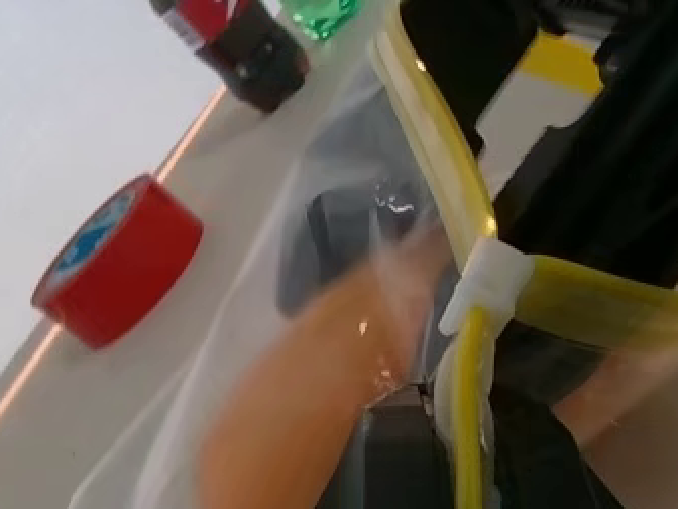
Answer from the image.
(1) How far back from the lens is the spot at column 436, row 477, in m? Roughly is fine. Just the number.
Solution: 0.07
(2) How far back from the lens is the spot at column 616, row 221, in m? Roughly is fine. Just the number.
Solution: 0.10
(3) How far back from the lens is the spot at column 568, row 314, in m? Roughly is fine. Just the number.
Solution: 0.09
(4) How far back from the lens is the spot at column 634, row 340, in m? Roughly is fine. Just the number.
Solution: 0.10
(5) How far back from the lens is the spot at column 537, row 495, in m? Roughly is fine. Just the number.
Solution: 0.07
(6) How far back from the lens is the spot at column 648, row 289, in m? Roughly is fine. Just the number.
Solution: 0.10
